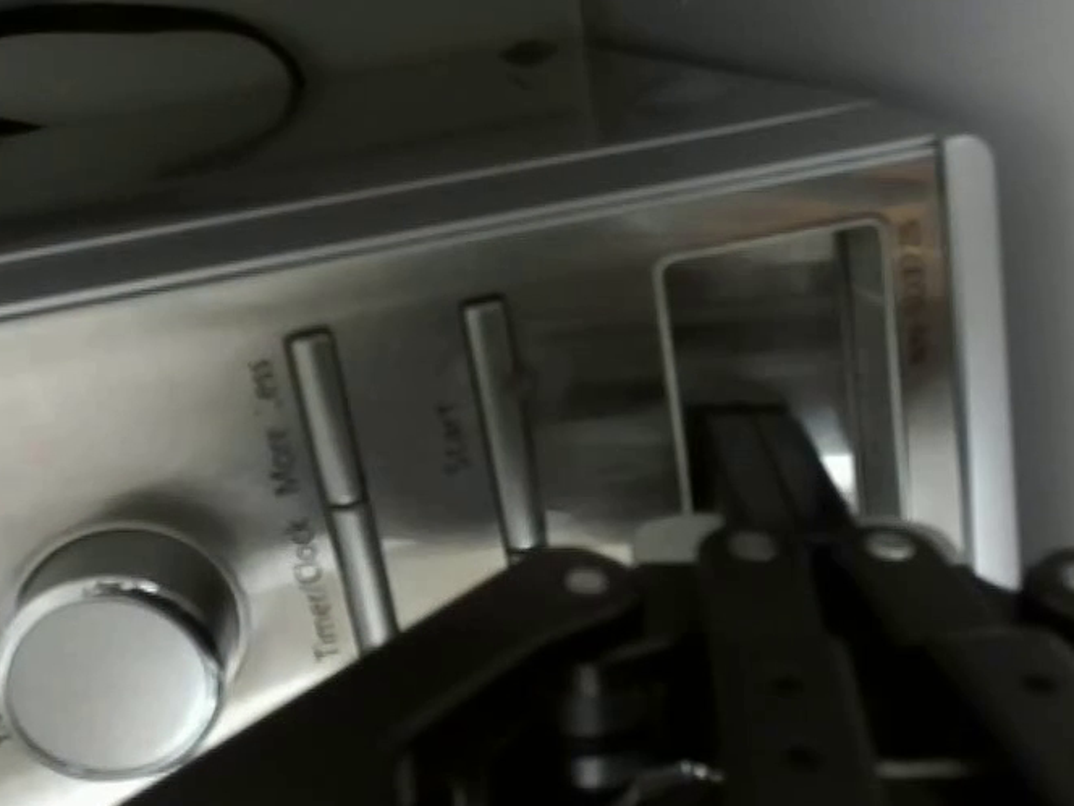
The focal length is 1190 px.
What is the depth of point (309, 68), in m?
0.50
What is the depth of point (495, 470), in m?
0.14
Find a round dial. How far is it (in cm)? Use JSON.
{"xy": [120, 641], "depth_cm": 13.0}
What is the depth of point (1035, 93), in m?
0.16
